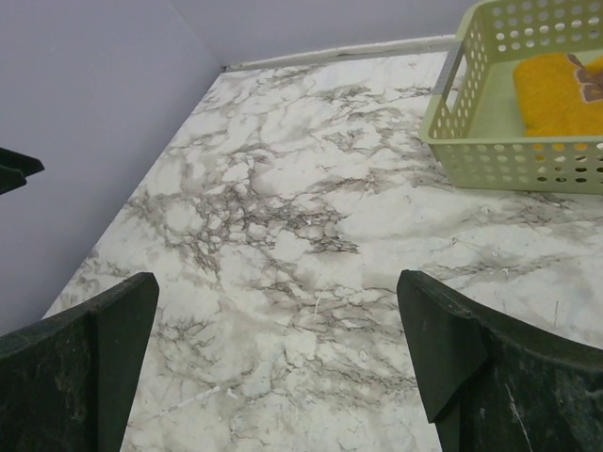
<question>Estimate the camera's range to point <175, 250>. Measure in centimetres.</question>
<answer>~63.9 cm.</answer>
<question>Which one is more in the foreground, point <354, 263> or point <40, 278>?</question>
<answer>Point <354, 263>.</answer>
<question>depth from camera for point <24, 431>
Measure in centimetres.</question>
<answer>~7.4 cm.</answer>
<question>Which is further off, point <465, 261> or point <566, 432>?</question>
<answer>Point <465, 261>.</answer>
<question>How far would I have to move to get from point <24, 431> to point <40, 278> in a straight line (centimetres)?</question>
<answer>~81.8 cm.</answer>
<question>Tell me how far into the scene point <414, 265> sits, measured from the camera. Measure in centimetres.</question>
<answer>~41.8 cm.</answer>
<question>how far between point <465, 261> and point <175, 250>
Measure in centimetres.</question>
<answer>~43.3 cm.</answer>
